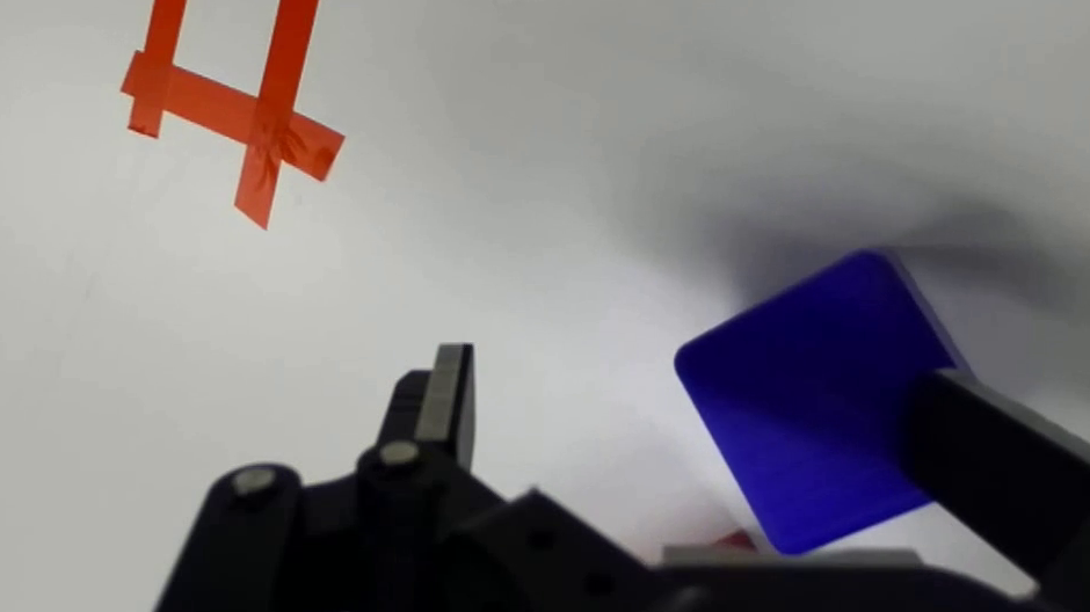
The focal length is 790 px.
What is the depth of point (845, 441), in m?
0.16
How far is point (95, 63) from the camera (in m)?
0.34
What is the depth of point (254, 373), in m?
0.30
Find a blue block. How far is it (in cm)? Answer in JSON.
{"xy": [799, 376], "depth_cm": 16.4}
